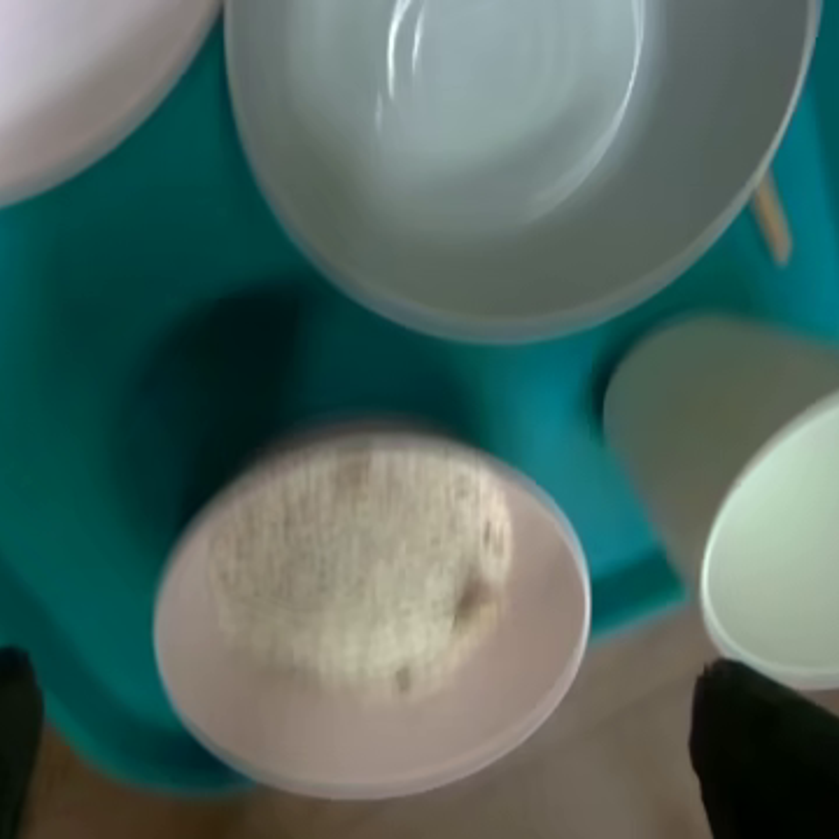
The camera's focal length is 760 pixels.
> In a straight line, how far is the teal tray near column 33, row 362 from the fingertips? Tell me briefly.
16.2 cm from the fingertips.
> If you want to line up with the small white cup near column 837, row 469, is it a left or a right move? Answer in a sentence.
Pretty sure it's right.
